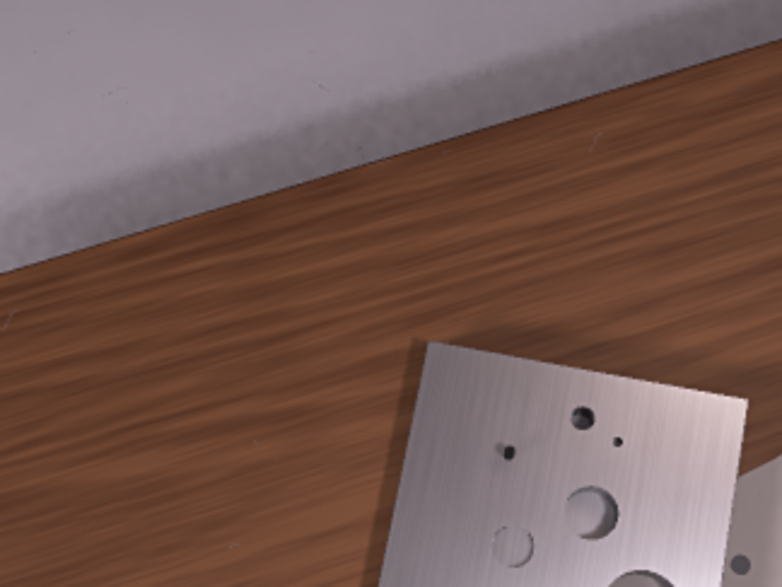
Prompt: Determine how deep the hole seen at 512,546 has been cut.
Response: 0.4 cm

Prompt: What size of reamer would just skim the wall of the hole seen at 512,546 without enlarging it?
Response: 1.7 cm

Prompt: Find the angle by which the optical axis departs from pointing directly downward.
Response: 18 degrees

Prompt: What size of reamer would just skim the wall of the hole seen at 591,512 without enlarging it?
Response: 2.2 cm

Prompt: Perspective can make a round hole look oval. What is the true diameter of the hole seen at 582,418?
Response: 1.0 cm

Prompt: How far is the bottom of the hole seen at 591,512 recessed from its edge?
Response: 1.5 cm

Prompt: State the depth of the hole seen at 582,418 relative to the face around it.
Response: 1.7 cm

